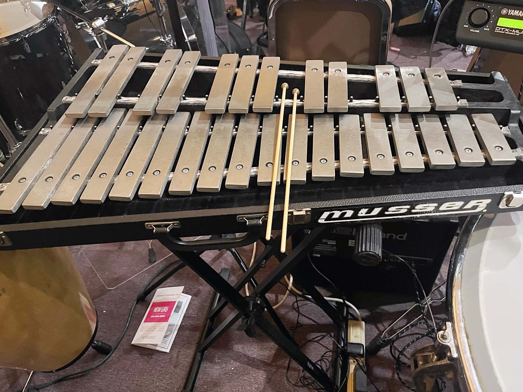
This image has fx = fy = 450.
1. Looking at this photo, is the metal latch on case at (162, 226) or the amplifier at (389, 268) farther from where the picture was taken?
The amplifier.
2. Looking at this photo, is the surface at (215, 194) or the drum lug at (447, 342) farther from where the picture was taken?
The surface at (215, 194).
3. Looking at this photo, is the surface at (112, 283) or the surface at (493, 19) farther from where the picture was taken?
The surface at (112, 283).
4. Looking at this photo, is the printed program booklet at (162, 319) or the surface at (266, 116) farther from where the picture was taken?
The printed program booklet at (162, 319).
